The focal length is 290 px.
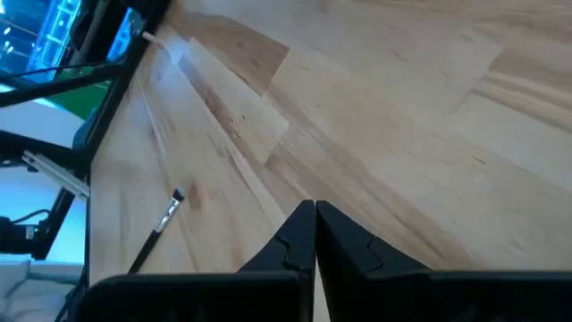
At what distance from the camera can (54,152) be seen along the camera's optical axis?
22.60 inches

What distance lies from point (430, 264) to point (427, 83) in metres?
0.080

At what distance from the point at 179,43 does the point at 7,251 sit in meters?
0.614

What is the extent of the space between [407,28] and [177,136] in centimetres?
26.3

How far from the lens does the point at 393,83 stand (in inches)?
5.83

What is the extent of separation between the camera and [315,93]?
0.187 metres

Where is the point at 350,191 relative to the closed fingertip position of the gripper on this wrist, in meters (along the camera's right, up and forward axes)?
(0.020, 0.003, 0.039)

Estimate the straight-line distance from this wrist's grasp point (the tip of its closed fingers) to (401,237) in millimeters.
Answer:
42

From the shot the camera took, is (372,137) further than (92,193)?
No

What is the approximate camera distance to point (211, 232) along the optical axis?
0.742ft

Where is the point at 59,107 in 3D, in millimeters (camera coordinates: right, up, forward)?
(-2188, 511, 2719)

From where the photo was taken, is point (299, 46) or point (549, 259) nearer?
point (549, 259)

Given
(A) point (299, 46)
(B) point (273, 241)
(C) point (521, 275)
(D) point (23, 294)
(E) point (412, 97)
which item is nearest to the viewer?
(C) point (521, 275)

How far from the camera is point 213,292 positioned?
0.034 metres

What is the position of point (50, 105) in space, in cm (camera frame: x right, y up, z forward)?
(-225.4, 52.3, 269.6)

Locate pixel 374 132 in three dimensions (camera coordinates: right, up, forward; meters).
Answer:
(0.043, 0.015, 0.148)

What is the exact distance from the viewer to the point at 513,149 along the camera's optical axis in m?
0.104

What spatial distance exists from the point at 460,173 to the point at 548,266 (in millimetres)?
40

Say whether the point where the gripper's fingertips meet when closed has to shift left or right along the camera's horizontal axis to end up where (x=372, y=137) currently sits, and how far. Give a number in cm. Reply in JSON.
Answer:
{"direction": "right", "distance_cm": 3.1}

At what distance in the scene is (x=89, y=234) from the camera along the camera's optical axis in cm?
47.2

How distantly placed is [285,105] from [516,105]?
0.133 m

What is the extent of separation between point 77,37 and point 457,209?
1.050m

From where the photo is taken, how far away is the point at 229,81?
278mm

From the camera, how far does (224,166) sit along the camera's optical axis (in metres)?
0.240

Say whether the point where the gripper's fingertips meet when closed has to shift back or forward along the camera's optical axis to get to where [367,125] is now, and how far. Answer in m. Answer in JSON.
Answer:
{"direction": "forward", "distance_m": 0.043}

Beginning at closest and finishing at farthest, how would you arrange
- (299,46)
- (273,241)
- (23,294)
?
(273,241) → (299,46) → (23,294)
